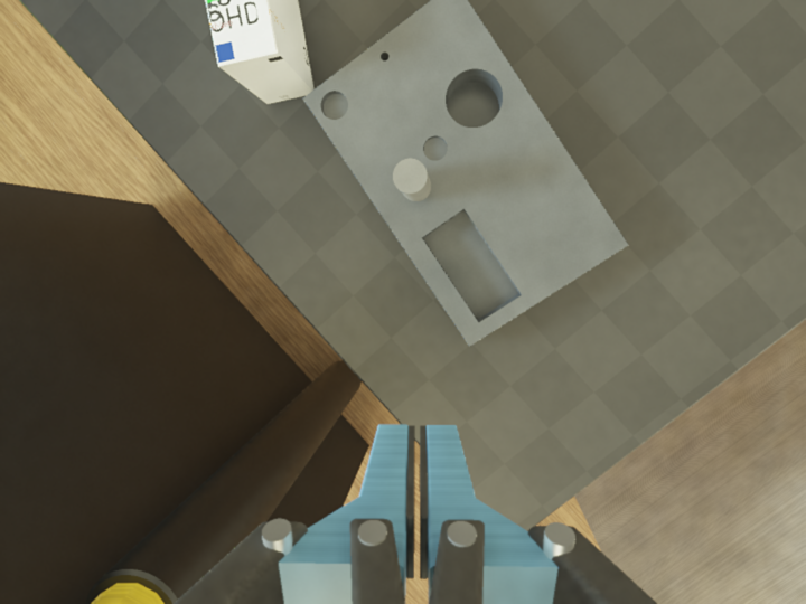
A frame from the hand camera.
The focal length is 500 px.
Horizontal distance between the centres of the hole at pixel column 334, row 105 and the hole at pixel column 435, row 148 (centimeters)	8
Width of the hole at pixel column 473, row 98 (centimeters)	4
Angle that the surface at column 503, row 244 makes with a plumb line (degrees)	90
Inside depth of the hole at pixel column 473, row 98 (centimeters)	3
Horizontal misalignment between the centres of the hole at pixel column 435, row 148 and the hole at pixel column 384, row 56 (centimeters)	7
